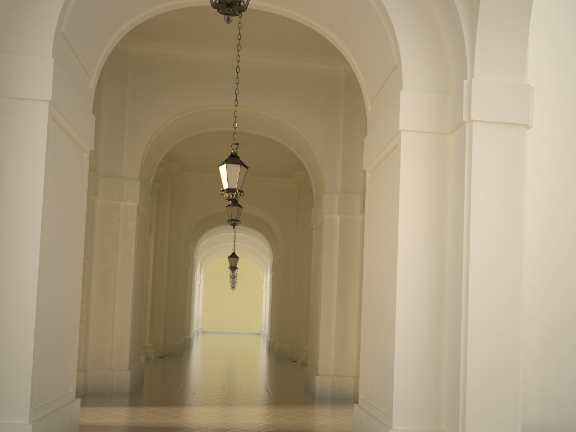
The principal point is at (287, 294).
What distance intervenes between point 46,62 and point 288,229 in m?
13.6

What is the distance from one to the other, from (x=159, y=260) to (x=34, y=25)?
39.6 ft

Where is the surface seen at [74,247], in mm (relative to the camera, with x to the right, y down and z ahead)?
(-2532, -555, 5842)

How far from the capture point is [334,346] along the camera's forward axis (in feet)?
31.6

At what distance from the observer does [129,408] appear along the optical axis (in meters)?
7.73

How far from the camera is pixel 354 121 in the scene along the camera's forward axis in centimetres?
977

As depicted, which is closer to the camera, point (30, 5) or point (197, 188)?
point (30, 5)

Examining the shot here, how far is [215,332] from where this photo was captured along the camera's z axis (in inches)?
1541

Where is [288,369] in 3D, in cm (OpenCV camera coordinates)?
(1, 218, 1429)

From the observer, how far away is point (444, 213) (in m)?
5.28

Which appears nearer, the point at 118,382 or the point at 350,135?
the point at 118,382

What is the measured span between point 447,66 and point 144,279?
24.1 ft

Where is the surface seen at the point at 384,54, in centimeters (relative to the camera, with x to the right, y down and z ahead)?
(112, -278, 570)

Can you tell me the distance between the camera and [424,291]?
17.1ft

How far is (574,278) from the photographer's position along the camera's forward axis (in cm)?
692

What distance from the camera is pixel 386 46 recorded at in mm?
5590

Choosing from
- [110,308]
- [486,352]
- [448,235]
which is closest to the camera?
[486,352]

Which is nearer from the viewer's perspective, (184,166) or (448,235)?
(448,235)

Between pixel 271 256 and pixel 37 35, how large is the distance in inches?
734

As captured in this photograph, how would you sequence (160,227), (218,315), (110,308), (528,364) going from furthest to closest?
(218,315)
(160,227)
(110,308)
(528,364)

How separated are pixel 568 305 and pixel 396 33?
4.36 meters

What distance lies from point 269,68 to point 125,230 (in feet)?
14.0

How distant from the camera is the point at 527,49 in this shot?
507 centimetres
